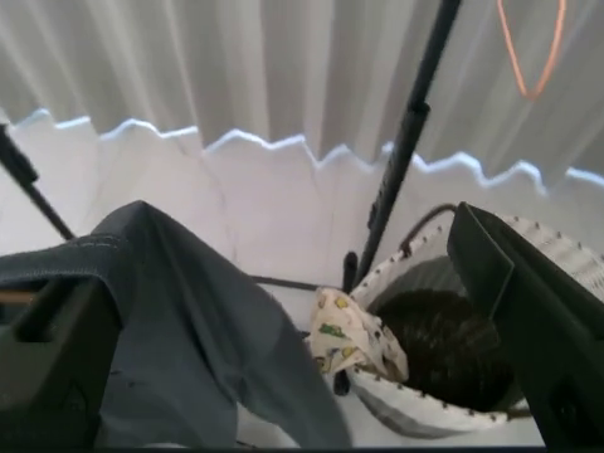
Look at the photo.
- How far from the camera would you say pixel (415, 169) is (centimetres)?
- 144.1 centimetres or so.
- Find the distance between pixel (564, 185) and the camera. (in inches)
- 56.3 inches, roughly.
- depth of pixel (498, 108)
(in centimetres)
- Maybe 123.9 centimetres.
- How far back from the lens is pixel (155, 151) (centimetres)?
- Somewhere near 142.6 centimetres.
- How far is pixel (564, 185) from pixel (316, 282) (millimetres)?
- About 927 millimetres.
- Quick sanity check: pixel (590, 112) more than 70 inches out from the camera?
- no
